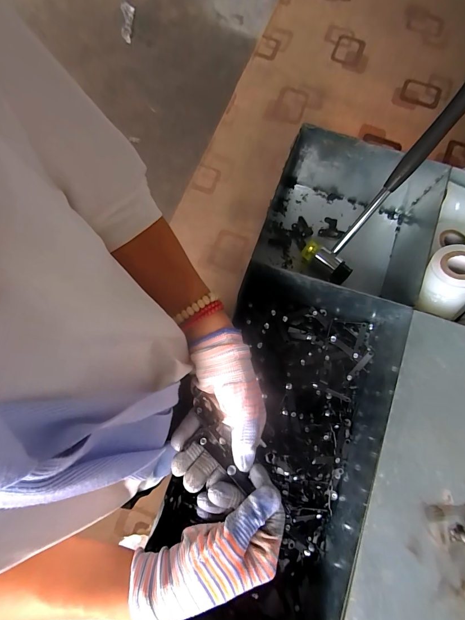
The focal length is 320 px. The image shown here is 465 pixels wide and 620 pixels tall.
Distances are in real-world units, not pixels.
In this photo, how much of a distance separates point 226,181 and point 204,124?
0.328m

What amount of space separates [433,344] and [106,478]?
344mm

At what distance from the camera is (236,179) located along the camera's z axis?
4.844ft

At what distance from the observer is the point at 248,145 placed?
60.28 inches

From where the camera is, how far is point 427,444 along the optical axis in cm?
32.5

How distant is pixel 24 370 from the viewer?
0.155 metres

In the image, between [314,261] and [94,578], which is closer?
[94,578]

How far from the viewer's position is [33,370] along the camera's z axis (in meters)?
0.160

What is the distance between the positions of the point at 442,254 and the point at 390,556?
0.322 metres

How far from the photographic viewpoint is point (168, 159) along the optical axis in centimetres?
162.8

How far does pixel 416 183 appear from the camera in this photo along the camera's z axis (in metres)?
0.461

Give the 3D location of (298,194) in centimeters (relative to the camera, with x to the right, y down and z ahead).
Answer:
(11.1, -19.3, 54.0)

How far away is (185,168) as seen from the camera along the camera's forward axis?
1.628 meters

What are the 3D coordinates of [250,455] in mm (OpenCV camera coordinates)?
(16, 132, 279)

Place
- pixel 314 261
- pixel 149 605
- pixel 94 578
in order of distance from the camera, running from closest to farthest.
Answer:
pixel 149 605 < pixel 94 578 < pixel 314 261

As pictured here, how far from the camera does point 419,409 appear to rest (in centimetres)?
33.3

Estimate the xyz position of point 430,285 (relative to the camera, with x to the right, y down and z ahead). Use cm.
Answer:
(22.7, -2.8, 36.2)

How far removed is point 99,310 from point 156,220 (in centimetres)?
16.4

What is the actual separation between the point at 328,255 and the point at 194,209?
1083mm

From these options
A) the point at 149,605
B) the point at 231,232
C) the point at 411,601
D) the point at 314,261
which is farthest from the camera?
the point at 231,232

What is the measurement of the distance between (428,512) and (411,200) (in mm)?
420

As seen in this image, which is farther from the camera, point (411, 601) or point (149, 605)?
point (411, 601)

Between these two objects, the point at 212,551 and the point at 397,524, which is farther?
the point at 397,524
